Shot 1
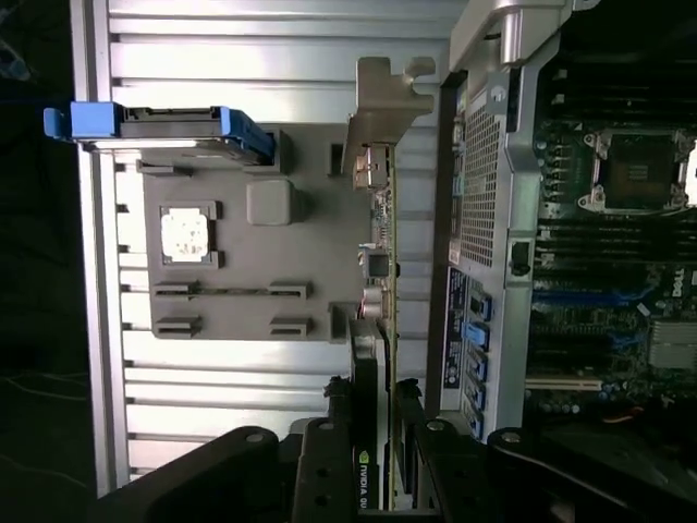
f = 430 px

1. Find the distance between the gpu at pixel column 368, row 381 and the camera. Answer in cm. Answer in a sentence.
The camera is separated from the gpu at pixel column 368, row 381 by 14.3 cm.
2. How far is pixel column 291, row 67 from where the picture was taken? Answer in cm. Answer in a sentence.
Pixel column 291, row 67 is at a depth of 40.0 cm.
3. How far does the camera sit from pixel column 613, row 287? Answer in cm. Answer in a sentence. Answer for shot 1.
The camera depth at pixel column 613, row 287 is 39.8 cm.
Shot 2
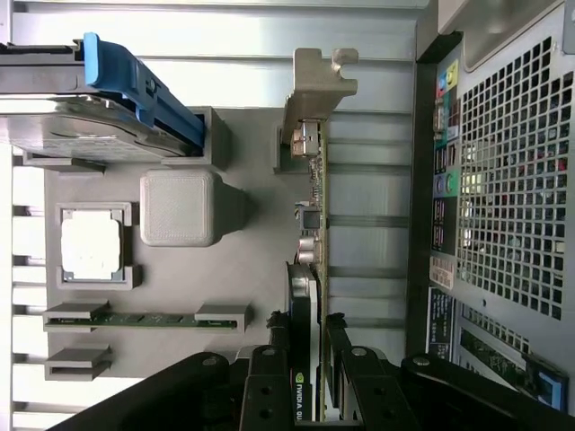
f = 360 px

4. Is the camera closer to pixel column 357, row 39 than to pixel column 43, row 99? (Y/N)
N.
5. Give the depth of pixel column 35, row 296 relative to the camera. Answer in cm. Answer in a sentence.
Seen from the camera, pixel column 35, row 296 lies at a depth of 28.5 cm.
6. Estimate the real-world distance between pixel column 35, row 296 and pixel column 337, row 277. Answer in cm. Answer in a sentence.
The straight-line distance between pixel column 35, row 296 and pixel column 337, row 277 is 24.5 cm.
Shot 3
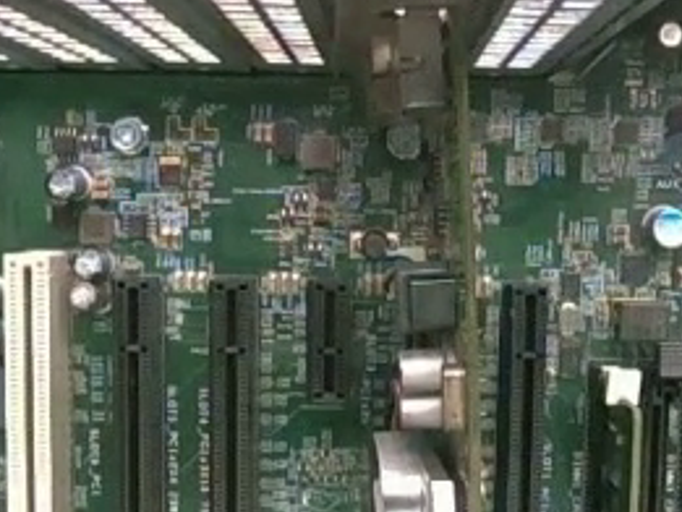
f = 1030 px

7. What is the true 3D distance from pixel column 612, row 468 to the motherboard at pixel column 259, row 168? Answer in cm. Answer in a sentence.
Between pixel column 612, row 468 and the motherboard at pixel column 259, row 168, the distance is 9.7 cm.
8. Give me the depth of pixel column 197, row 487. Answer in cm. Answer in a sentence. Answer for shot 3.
As far as I can tell, pixel column 197, row 487 is 22.5 cm from the camera.
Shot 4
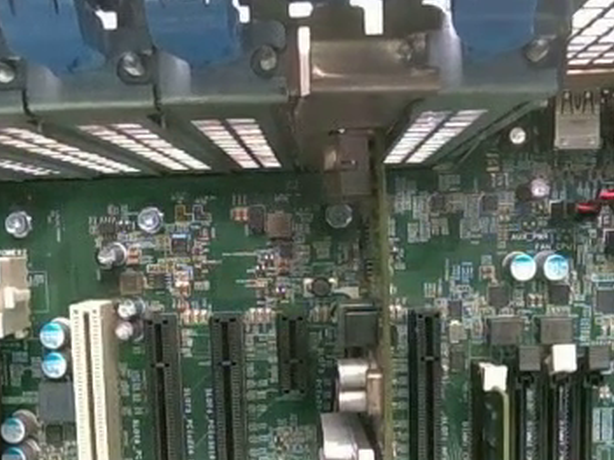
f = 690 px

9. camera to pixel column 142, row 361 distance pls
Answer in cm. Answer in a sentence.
From the viewpoint of this photo, pixel column 142, row 361 is 21.6 cm away.
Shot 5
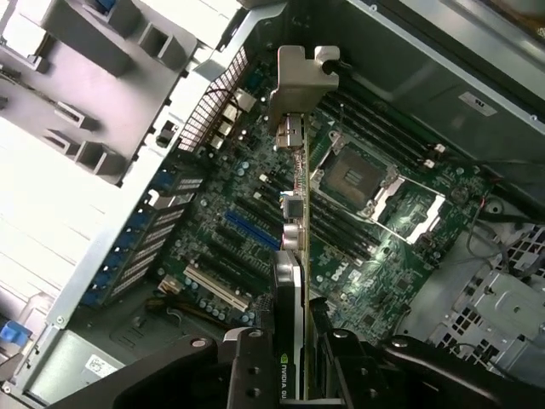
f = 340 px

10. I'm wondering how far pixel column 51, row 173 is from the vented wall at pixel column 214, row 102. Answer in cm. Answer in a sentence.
From the vented wall at pixel column 214, row 102 to pixel column 51, row 173 it is 25.0 cm.
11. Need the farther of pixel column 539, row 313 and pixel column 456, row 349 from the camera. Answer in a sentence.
In this photo, of pixel column 539, row 313 and pixel column 456, row 349, the more distant one is pixel column 456, row 349.
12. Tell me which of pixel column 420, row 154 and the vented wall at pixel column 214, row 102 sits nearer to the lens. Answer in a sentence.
Pixel column 420, row 154 and the vented wall at pixel column 214, row 102 differ in depth, and the closer of them is the vented wall at pixel column 214, row 102.
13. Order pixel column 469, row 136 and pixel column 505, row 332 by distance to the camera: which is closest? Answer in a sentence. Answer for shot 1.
Between pixel column 469, row 136 and pixel column 505, row 332, the one more in the foreground is pixel column 505, row 332.
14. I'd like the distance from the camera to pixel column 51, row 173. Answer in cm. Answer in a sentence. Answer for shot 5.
As far as I can tell, pixel column 51, row 173 is 42.3 cm from the camera.
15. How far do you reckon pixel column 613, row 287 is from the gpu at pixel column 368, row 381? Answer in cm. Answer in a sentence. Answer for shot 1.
As the crow flies, pixel column 613, row 287 to the gpu at pixel column 368, row 381 is 35.2 cm.
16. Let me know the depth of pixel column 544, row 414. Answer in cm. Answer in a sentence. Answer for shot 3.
Seen from the camera, pixel column 544, row 414 lies at a depth of 21.8 cm.
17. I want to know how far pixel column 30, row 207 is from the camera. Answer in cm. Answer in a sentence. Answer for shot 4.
Relative to the camera, pixel column 30, row 207 sits at a depth of 21.9 cm.
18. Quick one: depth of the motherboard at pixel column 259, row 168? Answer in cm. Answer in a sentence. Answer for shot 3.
The motherboard at pixel column 259, row 168 is at a depth of 22.1 cm.
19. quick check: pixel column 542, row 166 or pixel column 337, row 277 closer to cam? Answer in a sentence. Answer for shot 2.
When pixel column 542, row 166 and pixel column 337, row 277 are compared by distance to the camera, the closer is pixel column 542, row 166.
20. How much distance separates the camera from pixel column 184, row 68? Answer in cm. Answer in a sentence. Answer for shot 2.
The picture puts pixel column 184, row 68 at a depth of 27.4 cm.
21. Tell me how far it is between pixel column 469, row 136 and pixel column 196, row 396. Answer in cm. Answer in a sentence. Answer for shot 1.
The straight-line distance between pixel column 469, row 136 and pixel column 196, row 396 is 36.6 cm.
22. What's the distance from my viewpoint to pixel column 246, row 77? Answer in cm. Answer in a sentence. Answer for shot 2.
Seen from the camera, pixel column 246, row 77 lies at a depth of 27.2 cm.
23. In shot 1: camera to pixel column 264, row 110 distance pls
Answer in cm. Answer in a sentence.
Pixel column 264, row 110 is at a depth of 40.7 cm.
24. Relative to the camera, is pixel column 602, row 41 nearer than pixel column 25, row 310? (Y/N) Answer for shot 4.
Y.
